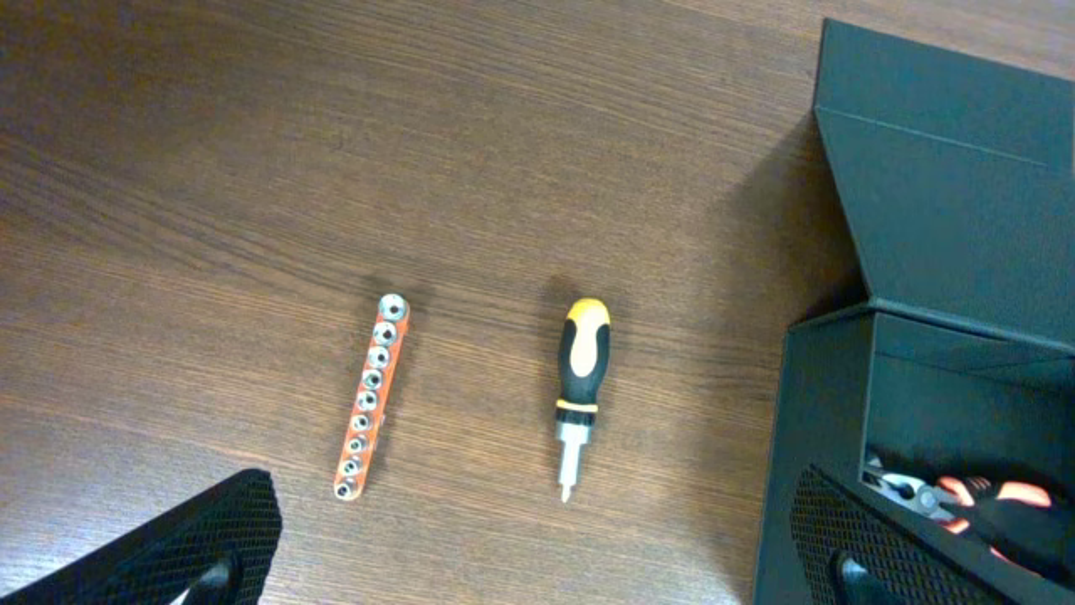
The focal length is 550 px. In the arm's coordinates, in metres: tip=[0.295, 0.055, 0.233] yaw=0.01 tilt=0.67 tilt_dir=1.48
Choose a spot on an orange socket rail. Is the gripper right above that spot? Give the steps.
Orange socket rail: at (393, 313)
Where the gripper would land: (505, 442)
Gap right in the picture ≈ -0.068 m
Gap up in the picture ≈ 0.075 m
Picture right, in the arm's axes = (cos(yaw), sin(yaw)) = (cos(0.01), sin(0.01)) = (1.000, 0.010)
Picture up, in the arm's axes = (-sin(yaw), cos(yaw)) = (-0.010, 1.000)
Move = gap right * picture right + gap up * picture up = -0.068 * (1.000, 0.010) + 0.075 * (-0.010, 1.000) = (-0.069, 0.074) m
Goal = tip + move = (0.295, 0.055) + (-0.069, 0.074) = (0.226, 0.129) m
Distance to move = sqrt((-0.069)^2 + 0.074^2) = 0.101 m
Lined up (within 0.02 m)? 0.101 >= 0.02, so no
